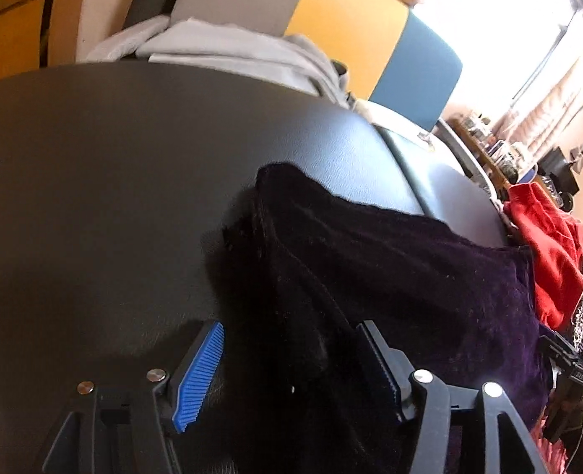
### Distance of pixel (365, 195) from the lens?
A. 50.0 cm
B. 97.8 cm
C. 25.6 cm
C

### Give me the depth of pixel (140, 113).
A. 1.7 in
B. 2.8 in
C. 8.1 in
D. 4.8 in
C

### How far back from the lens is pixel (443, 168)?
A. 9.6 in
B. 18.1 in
B

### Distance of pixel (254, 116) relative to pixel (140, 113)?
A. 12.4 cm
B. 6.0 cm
A

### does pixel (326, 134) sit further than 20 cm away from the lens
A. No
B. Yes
B

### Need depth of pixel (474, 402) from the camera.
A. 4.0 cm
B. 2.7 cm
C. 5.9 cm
C

